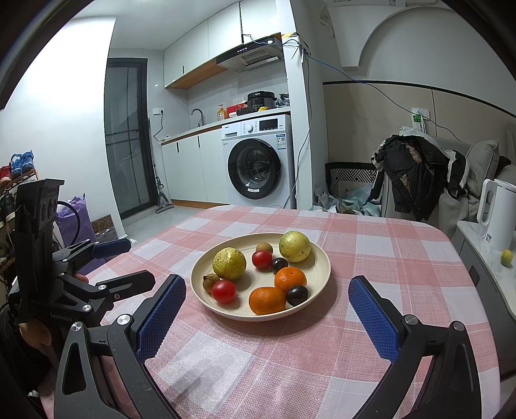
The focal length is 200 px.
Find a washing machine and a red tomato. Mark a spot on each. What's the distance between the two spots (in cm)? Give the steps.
Washing machine: at (258, 147), depth ≈ 154.7 cm
Red tomato: at (224, 290), depth ≈ 22.1 cm
Offset in the image plane ≈ 69.5 cm
Depth offset = 154.7 − 22.1 = 132.6 cm
Straight-line distance = √(offset in the image plane² + depth offset²) = √(69.5² + 132.6²) = 149.7 cm
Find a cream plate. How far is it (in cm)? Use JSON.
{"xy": [316, 267], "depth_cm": 27.6}
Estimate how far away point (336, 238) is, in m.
0.363
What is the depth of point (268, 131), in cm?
147.6
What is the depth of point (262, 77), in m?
2.190
